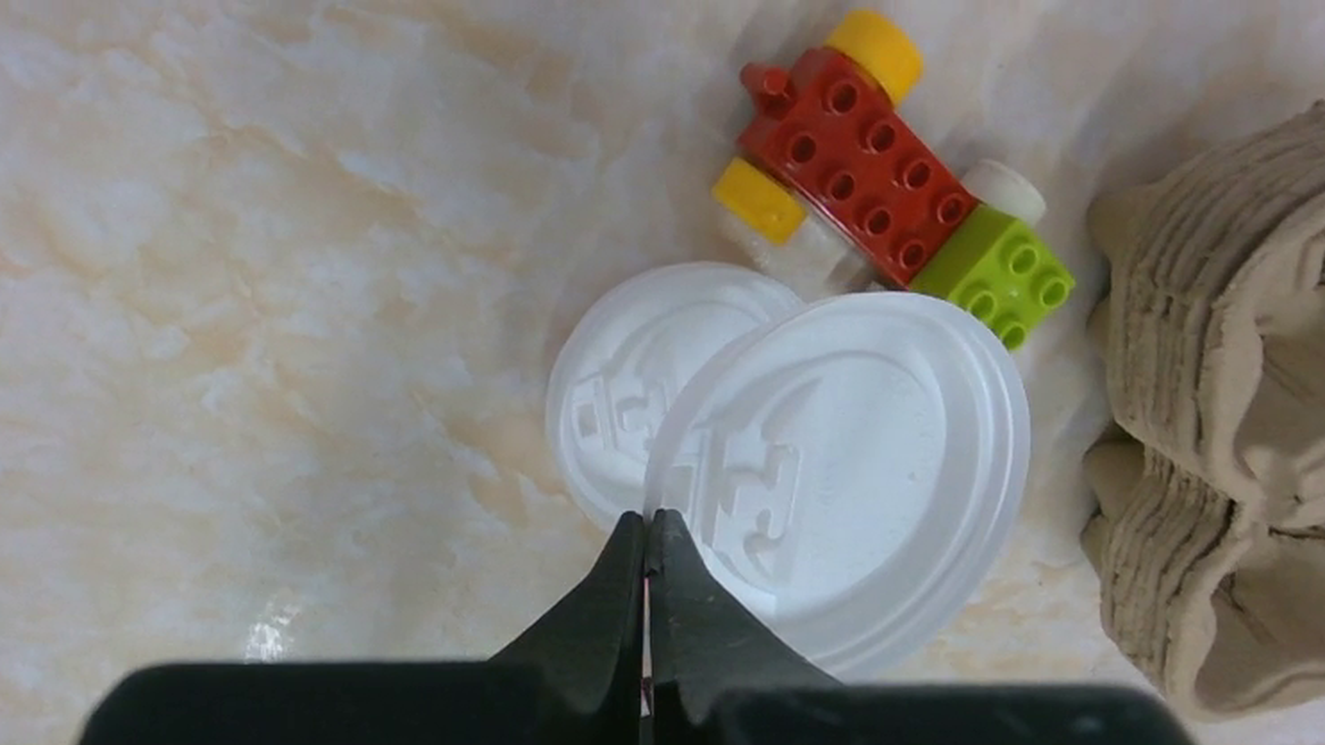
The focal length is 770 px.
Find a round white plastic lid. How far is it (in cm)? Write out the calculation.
Position in the image: (661, 322)
Edges: (563, 470), (729, 265)
Apparent span = √((729 − 563)² + (470 − 265)²) = 264 px
Real span ≈ 8.1 cm
Depth = focal length × real span ÷ apparent span = 770 × 8.1 ÷ 264 = 23.6 cm
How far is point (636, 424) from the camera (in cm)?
23.9
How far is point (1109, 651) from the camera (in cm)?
39.2
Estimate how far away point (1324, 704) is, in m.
0.469
